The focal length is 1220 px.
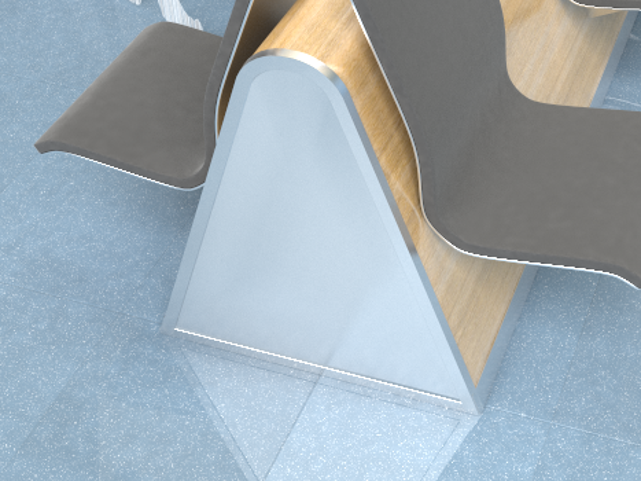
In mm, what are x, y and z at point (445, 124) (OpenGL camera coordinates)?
(232, 216, -2251)

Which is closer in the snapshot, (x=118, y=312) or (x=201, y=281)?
(x=201, y=281)

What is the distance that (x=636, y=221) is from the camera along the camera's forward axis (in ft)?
7.45

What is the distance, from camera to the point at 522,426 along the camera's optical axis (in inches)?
96.1

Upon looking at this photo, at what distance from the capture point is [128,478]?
7.91 ft

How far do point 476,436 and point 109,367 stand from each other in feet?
2.62

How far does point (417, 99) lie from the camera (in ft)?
7.07

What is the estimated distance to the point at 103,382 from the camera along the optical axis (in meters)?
2.60

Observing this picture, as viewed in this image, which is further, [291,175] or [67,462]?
[67,462]

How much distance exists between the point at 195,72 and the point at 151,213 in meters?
0.42

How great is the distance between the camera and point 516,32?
276 cm

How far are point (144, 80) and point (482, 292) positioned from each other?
88cm

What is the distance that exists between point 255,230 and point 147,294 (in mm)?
514

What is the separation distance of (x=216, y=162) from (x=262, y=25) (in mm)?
281

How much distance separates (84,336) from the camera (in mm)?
2710

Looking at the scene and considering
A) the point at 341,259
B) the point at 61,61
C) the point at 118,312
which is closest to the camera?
the point at 341,259

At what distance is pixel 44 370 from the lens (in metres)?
2.64

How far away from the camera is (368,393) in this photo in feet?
8.31

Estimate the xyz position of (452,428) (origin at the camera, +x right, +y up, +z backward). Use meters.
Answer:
(0.27, -0.38, -2.45)

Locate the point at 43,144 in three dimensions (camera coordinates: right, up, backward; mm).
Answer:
(-574, 199, -2583)

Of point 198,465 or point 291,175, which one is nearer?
point 291,175

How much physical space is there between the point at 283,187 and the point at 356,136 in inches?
8.7

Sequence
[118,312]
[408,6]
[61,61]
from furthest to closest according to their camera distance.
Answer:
[61,61], [118,312], [408,6]
